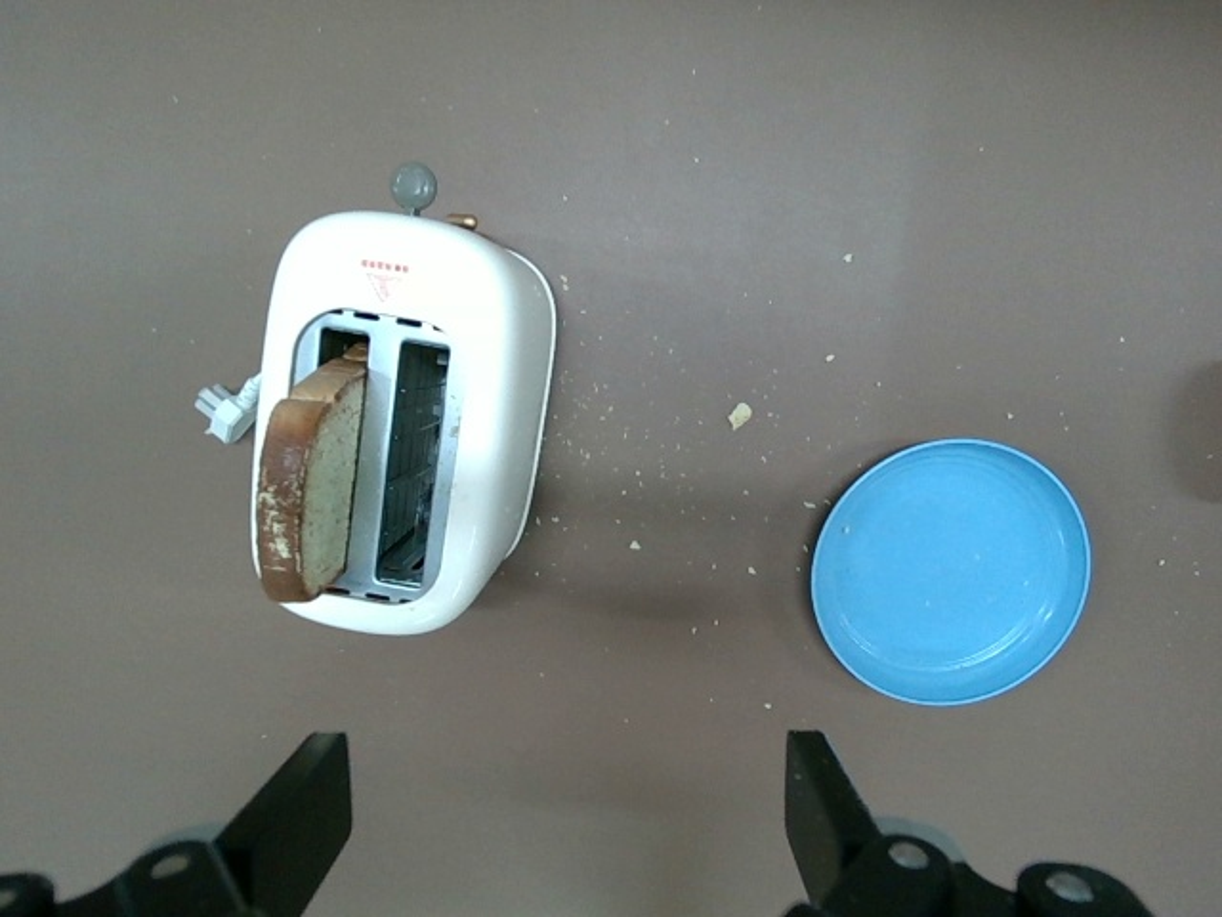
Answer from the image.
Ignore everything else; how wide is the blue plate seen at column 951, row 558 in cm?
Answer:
19.6
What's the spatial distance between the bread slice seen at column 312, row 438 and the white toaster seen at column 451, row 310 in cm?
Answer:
9.5
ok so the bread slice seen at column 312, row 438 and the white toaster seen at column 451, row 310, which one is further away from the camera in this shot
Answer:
white toaster
